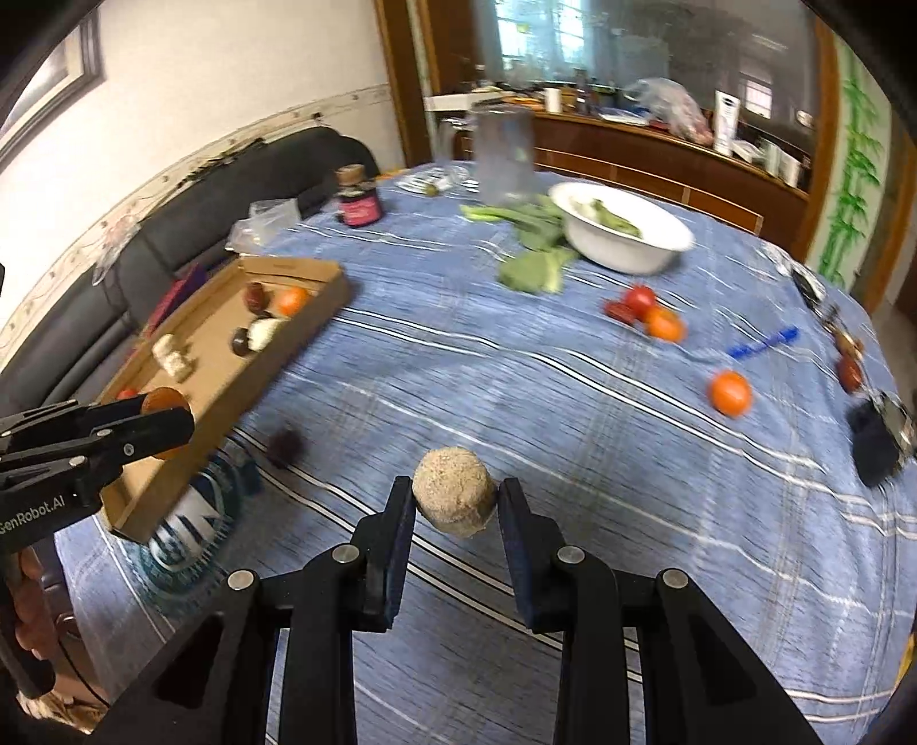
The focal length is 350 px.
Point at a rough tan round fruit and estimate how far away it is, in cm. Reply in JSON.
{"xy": [455, 500], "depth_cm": 10.5}
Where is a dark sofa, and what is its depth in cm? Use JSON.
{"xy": [189, 207], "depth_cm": 79.8}
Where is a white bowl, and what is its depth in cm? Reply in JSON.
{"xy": [658, 255], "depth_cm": 26.3}
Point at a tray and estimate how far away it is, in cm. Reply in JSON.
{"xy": [321, 298], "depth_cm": 28.3}
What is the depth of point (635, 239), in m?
0.247
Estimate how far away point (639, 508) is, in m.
0.170
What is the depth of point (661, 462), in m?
0.184
